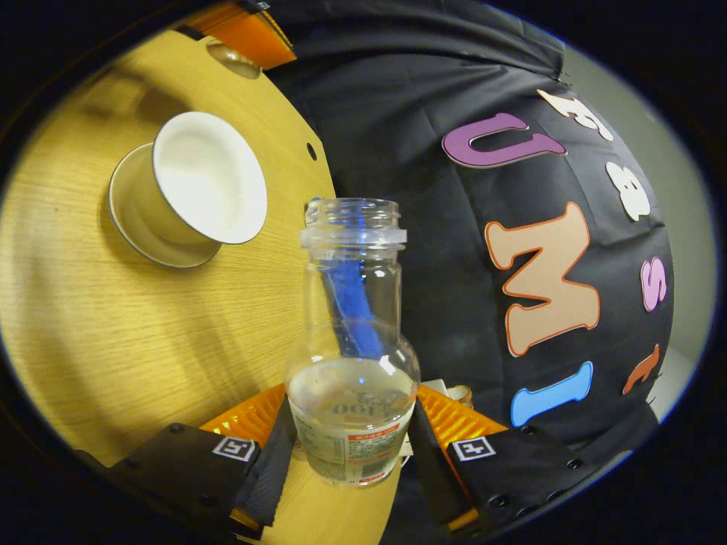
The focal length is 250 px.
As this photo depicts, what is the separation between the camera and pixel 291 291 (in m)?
0.275

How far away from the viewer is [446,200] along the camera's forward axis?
55.8 centimetres

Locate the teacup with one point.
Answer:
(204, 182)

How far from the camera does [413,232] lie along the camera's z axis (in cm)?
57.6

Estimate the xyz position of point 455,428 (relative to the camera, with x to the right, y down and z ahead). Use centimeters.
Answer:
(4.1, 7.6, 7.9)

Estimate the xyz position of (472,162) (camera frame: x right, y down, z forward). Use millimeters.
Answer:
(284, -326, 525)

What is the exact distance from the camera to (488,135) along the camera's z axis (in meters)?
0.516

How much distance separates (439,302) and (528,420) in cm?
49.6

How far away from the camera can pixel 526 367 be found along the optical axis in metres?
0.469

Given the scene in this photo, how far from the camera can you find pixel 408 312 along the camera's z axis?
1.849 ft

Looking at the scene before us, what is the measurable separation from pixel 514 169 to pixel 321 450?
0.728 m

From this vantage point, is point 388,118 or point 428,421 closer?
point 428,421

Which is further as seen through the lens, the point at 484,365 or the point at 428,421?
the point at 484,365

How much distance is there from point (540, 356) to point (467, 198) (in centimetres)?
49.5

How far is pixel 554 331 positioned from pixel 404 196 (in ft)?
1.836

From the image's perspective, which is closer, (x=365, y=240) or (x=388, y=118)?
(x=365, y=240)

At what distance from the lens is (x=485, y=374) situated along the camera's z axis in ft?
1.632

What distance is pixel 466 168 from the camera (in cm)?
54.0
